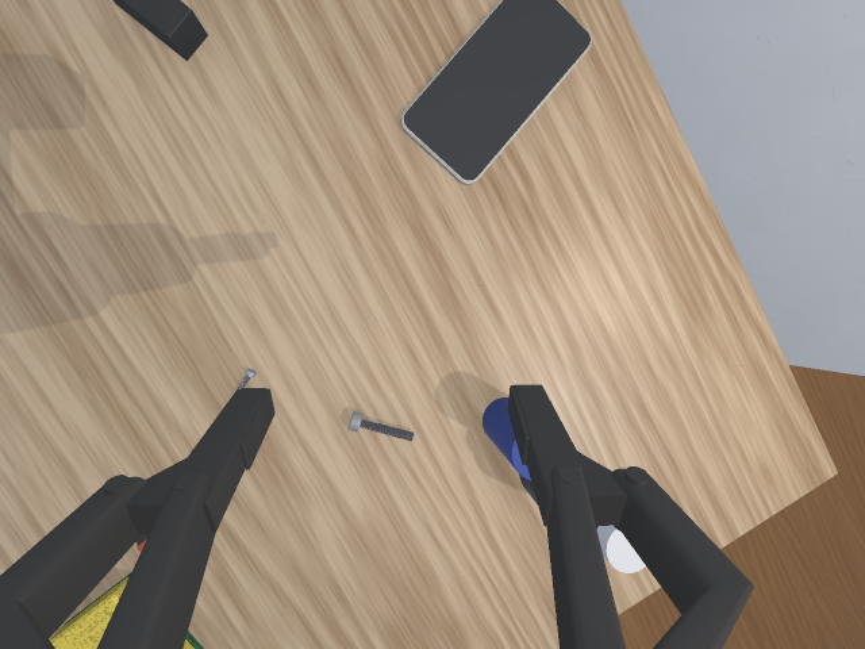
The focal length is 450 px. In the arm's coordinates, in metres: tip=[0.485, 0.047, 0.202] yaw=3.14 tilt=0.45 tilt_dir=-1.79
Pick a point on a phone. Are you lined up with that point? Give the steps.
Phone: at (495, 84)
Where the gripper would land: (383, 339)
Offset right in the image ≈ 0.091 m
Offset up in the image ≈ 0.200 m
Image right, in the arm's axes = (cos(yaw), sin(yaw)) = (cos(3.14), sin(3.14)) = (-1.000, 0.002)
Image up, in the arm's axes = (-sin(yaw), cos(yaw)) = (-0.002, -1.000)
Move = offset right · image right + offset up · image up = 0.091 · (-1.000, 0.002) + 0.200 · (-0.002, -1.000) = (-0.091, -0.200) m
New position = tip + move = (0.485, 0.047) + (-0.091, -0.200) = (0.394, -0.153) m
Distance to move = √((-0.091)² + (-0.200)²) = 0.220 m
Lined up (within 0.02 m)? 0.220 ≥ 0.02, so no
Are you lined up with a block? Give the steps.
Block: at (168, 23)
Where the gripper would land: (383, 339)
Offset right in the image ≈ -0.140 m
Offset up in the image ≈ 0.220 m
Image right, in the arm's axes = (cos(yaw), sin(yaw)) = (cos(3.14), sin(3.14)) = (-1.000, 0.002)
Image up, in the arm's axes = (-sin(yaw), cos(yaw)) = (-0.002, -1.000)
Move = offset right · image right + offset up · image up = -0.140 · (-1.000, 0.002) + 0.220 · (-0.002, -1.000) = (0.140, -0.220) m
New position = tip + move = (0.485, 0.047) + (0.140, -0.220) = (0.625, -0.173) m
Distance to move = √(0.140² + (-0.220)²) = 0.261 m
Lined up (within 0.02 m)? 0.261 ≥ 0.02, so no
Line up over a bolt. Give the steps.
Bolt: at (377, 427)
Where the gripper would land: (383, 339)
Offset right in the image ≈ -0.006 m
Offset up in the image ≈ -0.068 m
Image right, in the arm's axes = (cos(yaw), sin(yaw)) = (cos(3.14), sin(3.14)) = (-1.000, 0.002)
Image up, in the arm's axes = (-sin(yaw), cos(yaw)) = (-0.002, -1.000)
Move = offset right · image right + offset up · image up = -0.006 · (-1.000, 0.002) + (-0.068) · (-0.002, -1.000) = (0.006, 0.068) m
New position = tip + move = (0.485, 0.047) + (0.006, 0.068) = (0.491, 0.115) m
Distance to move = √(0.006² + 0.068²) = 0.068 m
Lined up before moving (within 0.02 m)? 0.068 ≥ 0.02, so no
